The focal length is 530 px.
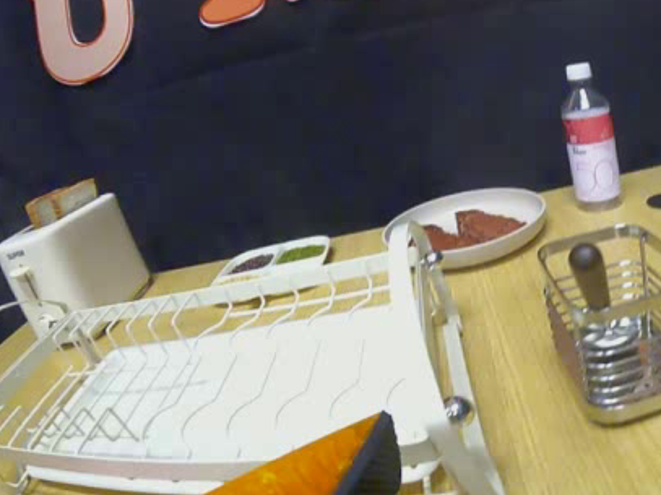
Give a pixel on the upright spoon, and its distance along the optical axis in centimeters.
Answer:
(591, 273), 26.2 centimeters

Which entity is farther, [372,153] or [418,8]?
[372,153]

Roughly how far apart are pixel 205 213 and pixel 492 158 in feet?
1.580

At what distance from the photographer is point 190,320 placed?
0.600 m

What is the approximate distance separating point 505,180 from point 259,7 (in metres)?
0.483

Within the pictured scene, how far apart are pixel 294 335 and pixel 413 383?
269mm

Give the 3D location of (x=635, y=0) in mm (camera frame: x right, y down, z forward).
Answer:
(408, -410, 586)

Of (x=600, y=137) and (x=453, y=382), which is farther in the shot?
(x=600, y=137)

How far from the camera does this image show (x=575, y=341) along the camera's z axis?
9.75 inches

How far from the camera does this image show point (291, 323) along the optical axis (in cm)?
49.4

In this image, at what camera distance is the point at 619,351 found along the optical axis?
0.235 m

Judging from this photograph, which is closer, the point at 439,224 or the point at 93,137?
the point at 439,224

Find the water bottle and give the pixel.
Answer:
(590, 143)

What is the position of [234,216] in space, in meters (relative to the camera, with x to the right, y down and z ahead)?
(-0.162, -0.054, 0.877)

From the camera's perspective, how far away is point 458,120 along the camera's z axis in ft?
2.385

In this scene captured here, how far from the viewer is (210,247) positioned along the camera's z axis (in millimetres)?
914

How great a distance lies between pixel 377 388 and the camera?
35.9cm

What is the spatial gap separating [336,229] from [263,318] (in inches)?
13.22

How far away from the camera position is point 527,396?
30.5 centimetres
